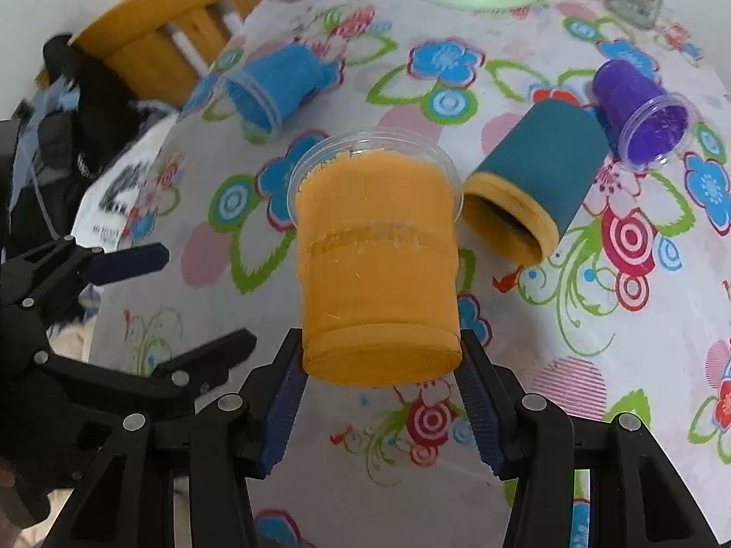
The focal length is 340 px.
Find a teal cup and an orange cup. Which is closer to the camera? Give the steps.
Teal cup: at (537, 173), depth ~ 16.7 cm
Orange cup: at (377, 261), depth ~ 9.7 cm
Comparison: 9.7 < 16.7
Answer: orange cup
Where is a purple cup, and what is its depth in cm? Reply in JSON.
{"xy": [641, 113], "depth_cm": 16.5}
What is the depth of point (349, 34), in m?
0.336
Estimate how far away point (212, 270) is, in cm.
25.2
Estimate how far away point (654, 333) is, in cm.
16.9
